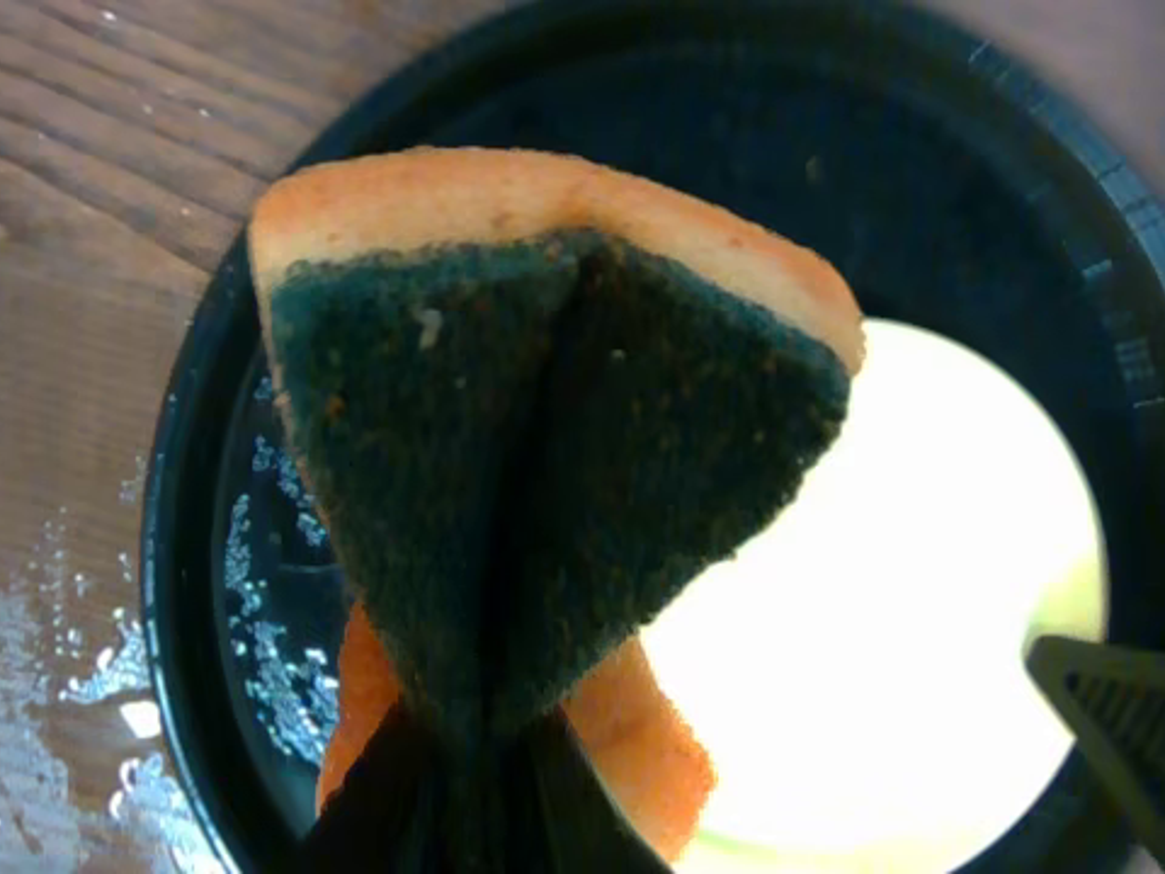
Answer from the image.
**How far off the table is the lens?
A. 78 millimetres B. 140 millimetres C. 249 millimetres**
C. 249 millimetres

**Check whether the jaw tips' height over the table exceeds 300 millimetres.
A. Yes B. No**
B. No

